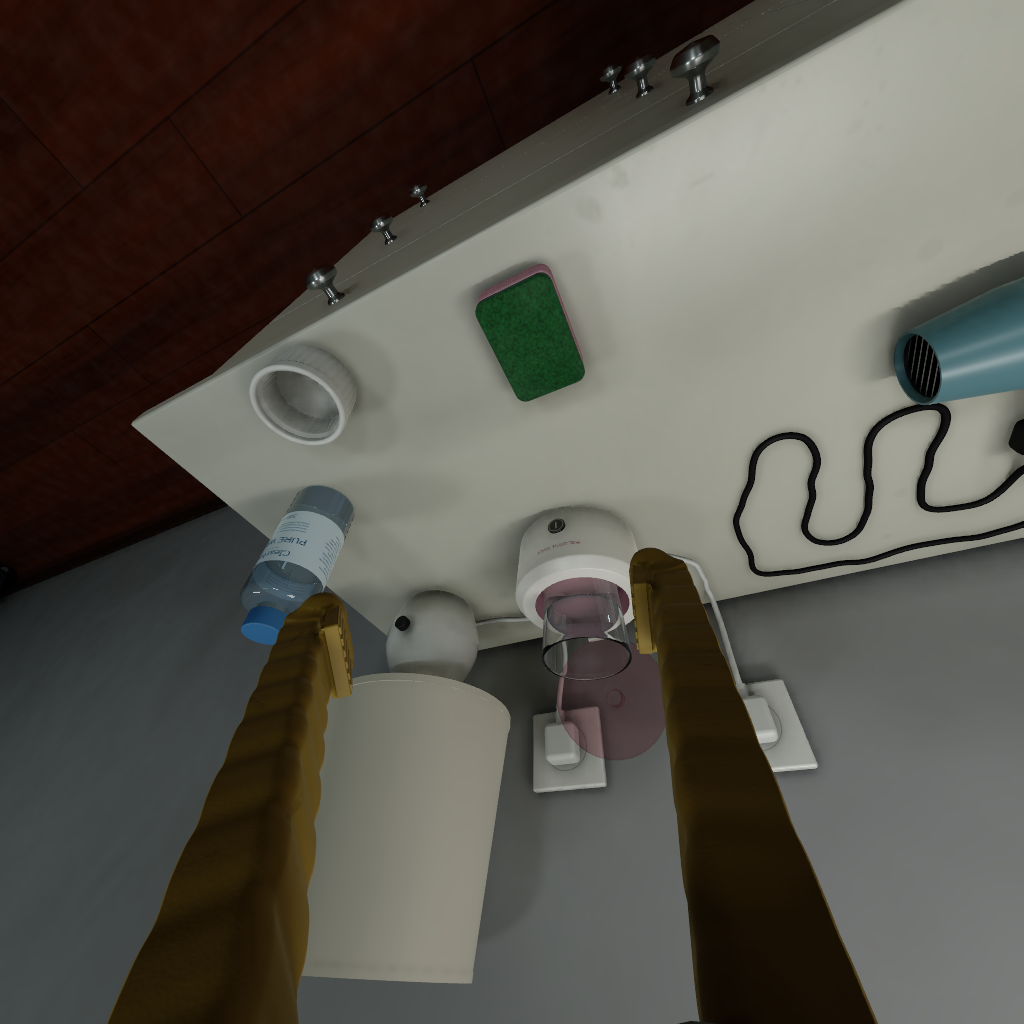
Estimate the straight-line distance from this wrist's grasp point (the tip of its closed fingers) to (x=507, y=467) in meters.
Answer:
0.215

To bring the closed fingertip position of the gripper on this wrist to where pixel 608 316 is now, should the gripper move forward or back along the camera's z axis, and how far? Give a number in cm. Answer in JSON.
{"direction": "forward", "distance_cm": 9.5}

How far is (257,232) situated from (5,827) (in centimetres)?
135.2

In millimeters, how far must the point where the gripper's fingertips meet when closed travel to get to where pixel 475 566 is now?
302

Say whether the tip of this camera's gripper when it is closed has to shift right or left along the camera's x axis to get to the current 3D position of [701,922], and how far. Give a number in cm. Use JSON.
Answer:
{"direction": "right", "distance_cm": 3.6}

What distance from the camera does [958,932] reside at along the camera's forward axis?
0.318 meters

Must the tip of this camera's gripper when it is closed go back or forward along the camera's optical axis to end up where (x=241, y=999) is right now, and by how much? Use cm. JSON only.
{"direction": "back", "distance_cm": 17.1}

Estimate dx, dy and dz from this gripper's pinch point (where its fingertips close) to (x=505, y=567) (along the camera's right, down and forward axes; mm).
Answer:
(3, 17, 299)

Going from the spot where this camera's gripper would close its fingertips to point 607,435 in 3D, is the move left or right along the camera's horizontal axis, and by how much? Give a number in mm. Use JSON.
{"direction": "right", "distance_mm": 95}

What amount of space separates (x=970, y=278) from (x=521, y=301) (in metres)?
0.301

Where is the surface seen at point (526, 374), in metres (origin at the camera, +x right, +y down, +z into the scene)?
(0.011, -0.101, 0.327)

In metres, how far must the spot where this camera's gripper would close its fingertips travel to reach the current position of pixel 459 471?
0.222

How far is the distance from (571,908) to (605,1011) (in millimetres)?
68

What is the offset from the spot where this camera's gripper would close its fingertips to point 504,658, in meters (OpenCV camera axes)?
(0.000, 0.162, 0.412)

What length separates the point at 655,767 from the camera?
1.534 feet

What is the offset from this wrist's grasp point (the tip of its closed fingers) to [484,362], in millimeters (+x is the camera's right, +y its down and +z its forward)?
(-11, -167, 123)

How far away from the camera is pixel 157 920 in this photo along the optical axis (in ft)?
0.226

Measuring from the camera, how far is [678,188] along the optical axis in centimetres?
26.9

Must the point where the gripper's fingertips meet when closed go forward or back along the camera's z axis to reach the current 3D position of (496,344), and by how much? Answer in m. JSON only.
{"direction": "forward", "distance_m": 0.084}

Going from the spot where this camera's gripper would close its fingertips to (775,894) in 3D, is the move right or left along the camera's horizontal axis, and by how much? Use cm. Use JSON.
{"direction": "right", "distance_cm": 4.6}
